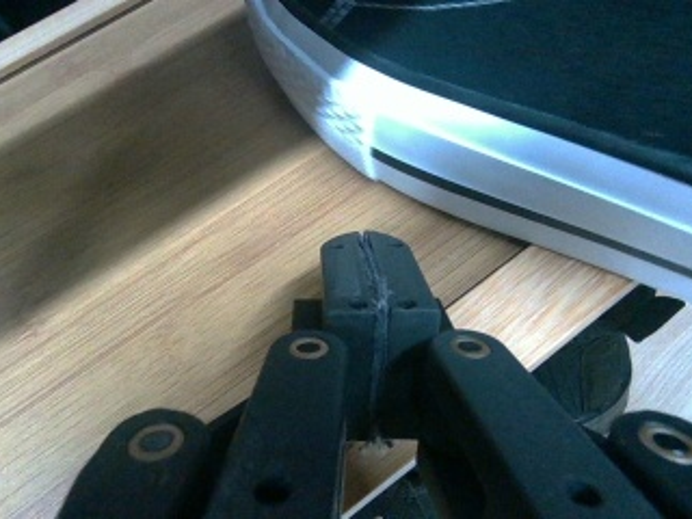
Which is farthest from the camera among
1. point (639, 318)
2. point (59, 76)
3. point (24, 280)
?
point (59, 76)

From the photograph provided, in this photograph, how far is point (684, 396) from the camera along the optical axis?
266mm

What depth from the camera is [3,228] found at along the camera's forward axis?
0.141 metres

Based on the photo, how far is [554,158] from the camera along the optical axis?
0.094m

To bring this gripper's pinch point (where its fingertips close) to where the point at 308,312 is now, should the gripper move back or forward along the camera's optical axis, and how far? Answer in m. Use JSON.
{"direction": "back", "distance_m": 0.024}

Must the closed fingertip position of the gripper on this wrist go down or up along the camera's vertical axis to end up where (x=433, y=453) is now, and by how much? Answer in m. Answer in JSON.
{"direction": "down", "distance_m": 0.022}

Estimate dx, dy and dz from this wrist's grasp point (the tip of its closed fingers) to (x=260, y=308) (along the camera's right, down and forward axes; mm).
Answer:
(-24, 5, 2)

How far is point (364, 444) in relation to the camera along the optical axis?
0.085 m

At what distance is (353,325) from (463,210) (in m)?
0.054

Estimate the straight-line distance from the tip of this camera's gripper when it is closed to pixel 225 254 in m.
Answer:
0.038

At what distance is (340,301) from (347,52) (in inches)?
2.55

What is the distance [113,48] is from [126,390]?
0.142 meters

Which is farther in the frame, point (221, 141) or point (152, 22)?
point (152, 22)

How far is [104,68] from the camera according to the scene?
17.6cm

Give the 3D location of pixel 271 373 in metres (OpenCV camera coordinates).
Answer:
(-0.010, 0.015, 0.063)

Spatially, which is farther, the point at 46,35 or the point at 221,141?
the point at 46,35

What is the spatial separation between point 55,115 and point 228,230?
0.308 ft

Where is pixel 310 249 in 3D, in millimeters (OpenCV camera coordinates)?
(-9, -3, 123)

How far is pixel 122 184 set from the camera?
0.472 ft

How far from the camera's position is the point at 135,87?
0.167 m

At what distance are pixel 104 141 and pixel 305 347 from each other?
12.7 cm

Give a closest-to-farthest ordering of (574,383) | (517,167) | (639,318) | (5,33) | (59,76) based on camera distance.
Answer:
1. (517,167)
2. (639,318)
3. (59,76)
4. (574,383)
5. (5,33)

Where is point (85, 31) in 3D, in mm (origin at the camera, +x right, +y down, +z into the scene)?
(-109, -95, 189)

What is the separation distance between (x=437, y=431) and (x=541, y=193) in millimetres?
55

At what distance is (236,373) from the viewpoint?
10.8 cm

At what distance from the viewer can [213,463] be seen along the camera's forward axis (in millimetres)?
56
